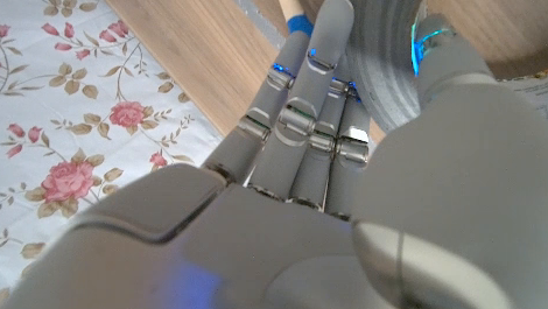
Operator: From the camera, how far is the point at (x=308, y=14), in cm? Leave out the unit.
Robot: 18.8
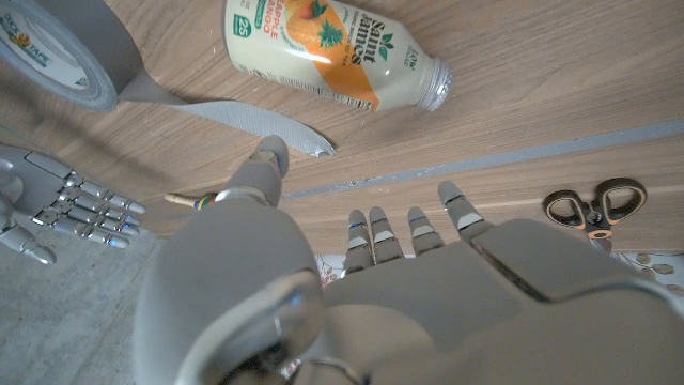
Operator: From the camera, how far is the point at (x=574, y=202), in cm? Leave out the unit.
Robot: 33.4
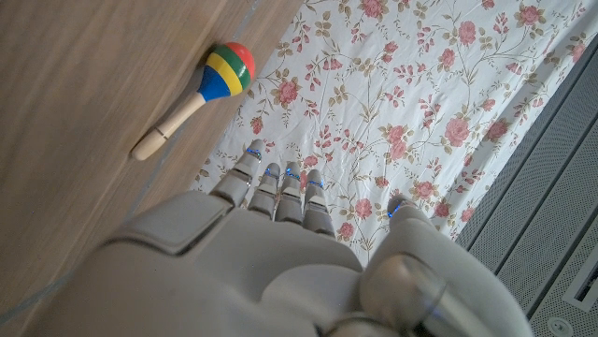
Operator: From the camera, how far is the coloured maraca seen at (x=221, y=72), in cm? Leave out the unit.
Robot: 25.4
